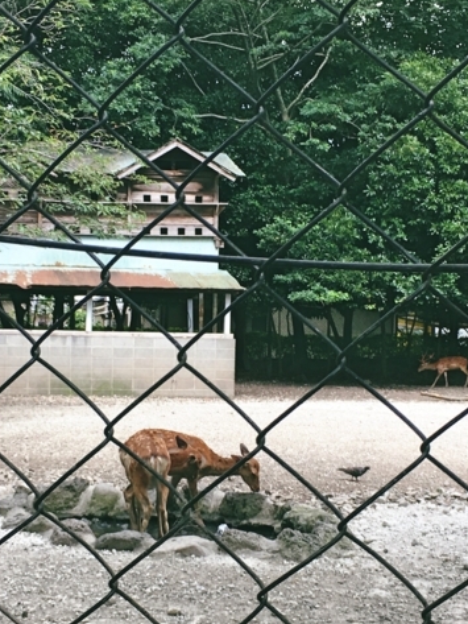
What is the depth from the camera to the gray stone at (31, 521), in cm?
550.4
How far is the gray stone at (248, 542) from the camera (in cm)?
509.8
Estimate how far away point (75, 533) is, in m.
5.287
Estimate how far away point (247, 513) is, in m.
5.496
